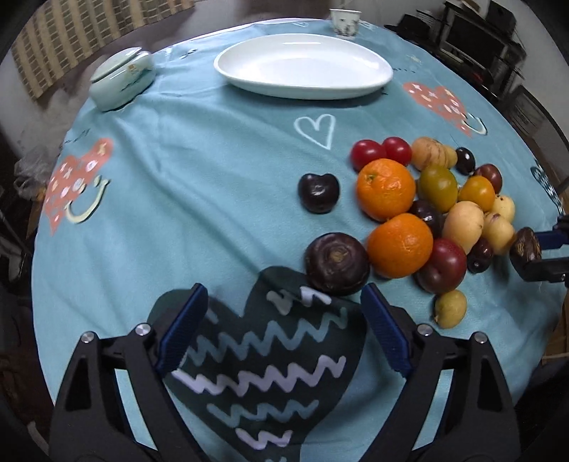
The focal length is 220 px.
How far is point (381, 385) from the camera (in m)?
0.10
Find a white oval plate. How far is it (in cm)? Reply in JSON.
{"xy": [302, 65], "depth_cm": 27.0}
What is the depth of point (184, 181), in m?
0.17
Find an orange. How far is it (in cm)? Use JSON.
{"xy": [399, 245], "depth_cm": 11.3}
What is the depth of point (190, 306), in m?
0.09
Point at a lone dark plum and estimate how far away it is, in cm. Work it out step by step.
Location: (318, 192)
Opposite edges: (298, 193), (339, 194)
Span in the image = √((339 − 298)² + (194 − 193)²) = 41 px
Real span ≈ 3.0 cm
Depth = focal length × real span / span in the image = 220 × 3.0 / 41 = 16.1 cm
